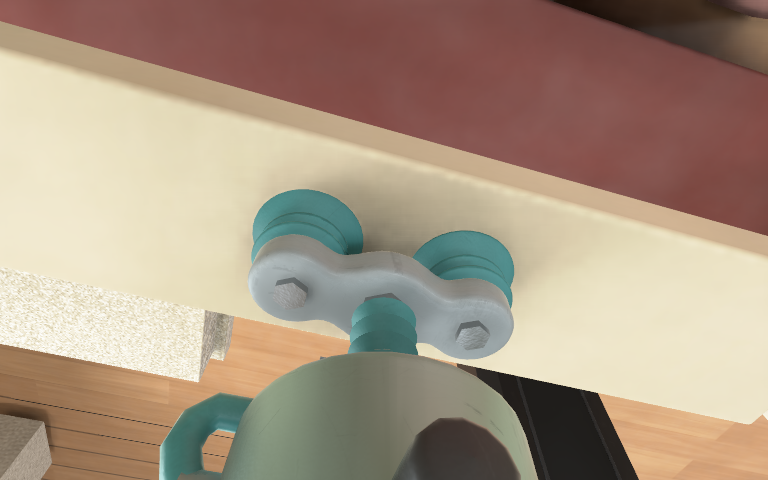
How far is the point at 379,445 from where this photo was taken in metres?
0.054

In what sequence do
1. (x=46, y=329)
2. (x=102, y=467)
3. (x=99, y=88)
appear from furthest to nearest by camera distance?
(x=102, y=467) > (x=46, y=329) > (x=99, y=88)

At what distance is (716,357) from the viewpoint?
155mm

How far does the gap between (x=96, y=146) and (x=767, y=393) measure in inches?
9.37

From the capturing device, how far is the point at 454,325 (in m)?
0.115

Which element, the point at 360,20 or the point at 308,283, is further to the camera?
the point at 360,20

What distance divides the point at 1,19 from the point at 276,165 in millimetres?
166

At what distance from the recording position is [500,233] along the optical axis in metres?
0.129

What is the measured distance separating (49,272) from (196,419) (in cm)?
10.1

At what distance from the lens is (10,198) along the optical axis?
0.125m

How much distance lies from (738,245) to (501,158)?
0.104 meters

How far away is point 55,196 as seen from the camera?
0.125 metres

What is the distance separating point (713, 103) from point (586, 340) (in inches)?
5.28

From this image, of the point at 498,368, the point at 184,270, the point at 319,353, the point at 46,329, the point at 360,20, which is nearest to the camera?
the point at 184,270

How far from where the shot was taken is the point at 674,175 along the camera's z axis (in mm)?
219

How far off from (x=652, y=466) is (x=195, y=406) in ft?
7.043

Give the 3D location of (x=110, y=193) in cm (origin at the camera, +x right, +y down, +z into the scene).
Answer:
(-7.7, -1.3, 12.4)

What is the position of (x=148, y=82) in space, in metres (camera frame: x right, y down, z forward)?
(-0.060, -0.040, 0.112)

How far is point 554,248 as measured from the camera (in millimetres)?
132

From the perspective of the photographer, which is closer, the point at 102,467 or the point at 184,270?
the point at 184,270

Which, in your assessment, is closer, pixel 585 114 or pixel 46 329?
pixel 585 114

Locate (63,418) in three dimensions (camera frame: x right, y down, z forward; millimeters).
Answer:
(-1178, 656, 1627)

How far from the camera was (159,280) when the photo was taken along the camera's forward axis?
0.140 m
